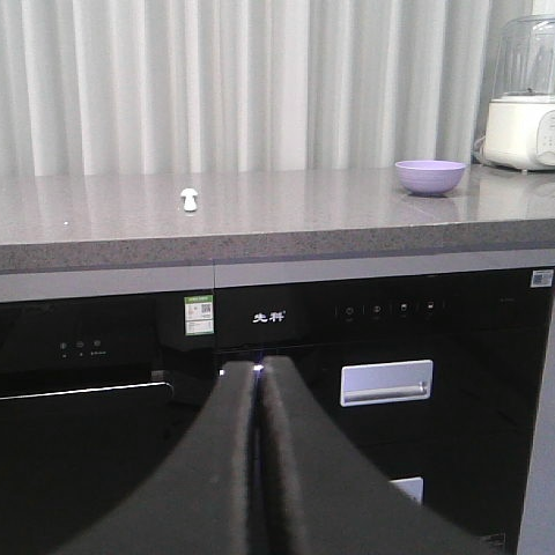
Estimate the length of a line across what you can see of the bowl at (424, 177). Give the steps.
Physical span: about 11.5 cm
Edges: (399, 177), (460, 177)
Span in the image = 460 - 399 = 61 px
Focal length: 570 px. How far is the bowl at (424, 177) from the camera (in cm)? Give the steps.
Depth = focal length * physical span / span in the image = 570 * 11.5 / 61 = 107.5 cm
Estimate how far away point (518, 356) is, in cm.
101.6
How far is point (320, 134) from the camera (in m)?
1.51
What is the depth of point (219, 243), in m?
0.85
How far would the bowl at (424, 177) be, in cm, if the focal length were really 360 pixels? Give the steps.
Depth = focal length * physical span / span in the image = 360 * 11.5 / 61 = 67.9 cm
